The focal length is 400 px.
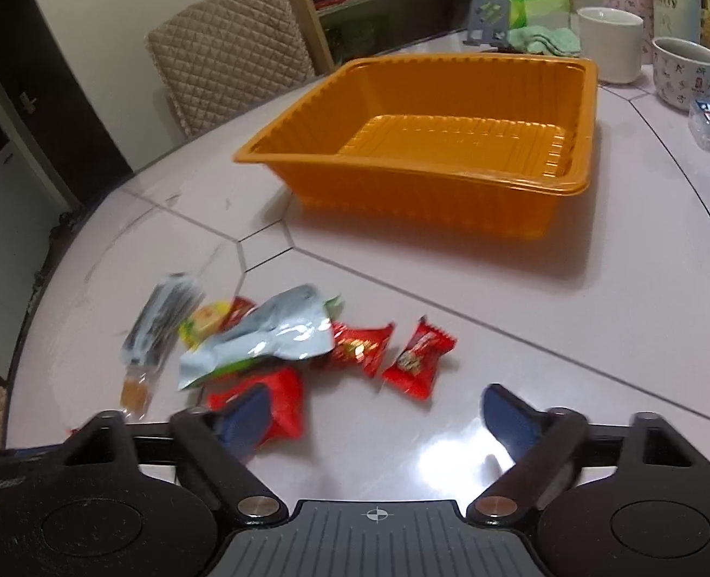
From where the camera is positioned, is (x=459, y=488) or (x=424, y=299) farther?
(x=424, y=299)

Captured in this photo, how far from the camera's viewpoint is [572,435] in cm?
7.5

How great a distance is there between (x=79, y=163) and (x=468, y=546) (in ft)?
10.878

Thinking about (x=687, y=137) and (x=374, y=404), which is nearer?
(x=374, y=404)

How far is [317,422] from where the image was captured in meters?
0.224

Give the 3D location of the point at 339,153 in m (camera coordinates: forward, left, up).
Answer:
(0.400, 0.017, 0.139)

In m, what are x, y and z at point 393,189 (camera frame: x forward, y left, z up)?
(0.280, -0.027, 0.070)

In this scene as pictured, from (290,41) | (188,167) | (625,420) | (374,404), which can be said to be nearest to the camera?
(625,420)

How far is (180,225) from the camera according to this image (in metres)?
0.417

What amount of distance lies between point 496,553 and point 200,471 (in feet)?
0.180

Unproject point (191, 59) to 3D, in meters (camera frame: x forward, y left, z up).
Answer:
(0.959, 0.477, 0.654)

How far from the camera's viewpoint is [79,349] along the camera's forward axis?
13.35 inches

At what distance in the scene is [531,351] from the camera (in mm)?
211

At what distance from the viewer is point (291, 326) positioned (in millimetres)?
242

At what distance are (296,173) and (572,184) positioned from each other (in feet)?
0.691

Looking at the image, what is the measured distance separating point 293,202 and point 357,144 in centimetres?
9.7

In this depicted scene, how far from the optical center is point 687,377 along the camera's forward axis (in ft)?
0.539

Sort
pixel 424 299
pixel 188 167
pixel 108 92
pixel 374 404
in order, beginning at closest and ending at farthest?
pixel 374 404, pixel 424 299, pixel 188 167, pixel 108 92

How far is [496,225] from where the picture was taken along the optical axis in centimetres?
26.5

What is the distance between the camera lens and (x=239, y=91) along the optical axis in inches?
41.98

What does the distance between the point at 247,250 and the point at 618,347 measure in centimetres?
29.5

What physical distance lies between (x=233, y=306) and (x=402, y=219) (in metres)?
0.143

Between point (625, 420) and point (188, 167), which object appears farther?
point (188, 167)
